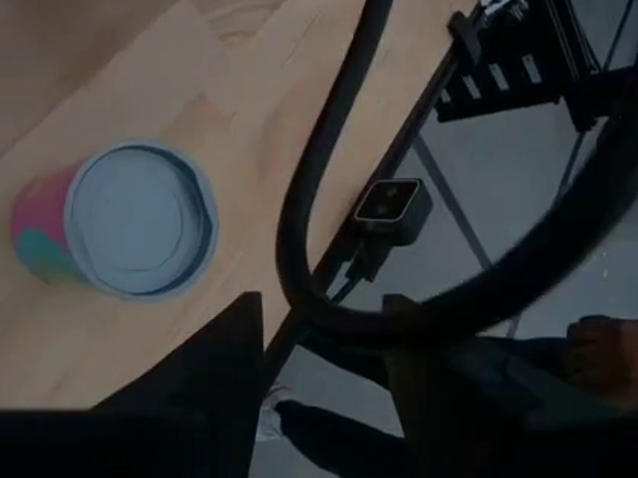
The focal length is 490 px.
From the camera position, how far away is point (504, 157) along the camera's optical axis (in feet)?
8.026

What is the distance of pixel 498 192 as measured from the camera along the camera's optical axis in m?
2.406

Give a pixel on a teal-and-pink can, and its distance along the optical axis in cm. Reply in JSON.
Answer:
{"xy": [121, 219], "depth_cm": 18.4}

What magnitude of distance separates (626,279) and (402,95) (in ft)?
12.769

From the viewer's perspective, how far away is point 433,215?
200.8cm

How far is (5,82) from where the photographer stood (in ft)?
0.733

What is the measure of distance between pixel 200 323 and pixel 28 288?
0.333ft

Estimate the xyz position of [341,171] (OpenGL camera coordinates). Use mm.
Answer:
(17, 53, -389)

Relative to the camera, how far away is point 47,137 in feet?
0.778

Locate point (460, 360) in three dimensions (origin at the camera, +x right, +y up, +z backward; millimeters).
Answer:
(21, -18, -75)

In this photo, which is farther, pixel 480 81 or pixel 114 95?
pixel 480 81

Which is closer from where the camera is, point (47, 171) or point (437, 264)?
point (47, 171)

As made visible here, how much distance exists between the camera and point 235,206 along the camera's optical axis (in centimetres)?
31.8

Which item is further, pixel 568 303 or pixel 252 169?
pixel 568 303

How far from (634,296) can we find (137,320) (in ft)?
14.167

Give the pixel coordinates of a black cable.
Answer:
(306, 184)

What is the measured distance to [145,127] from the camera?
275mm

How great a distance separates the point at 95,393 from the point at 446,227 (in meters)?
1.941

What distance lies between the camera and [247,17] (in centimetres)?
32.6
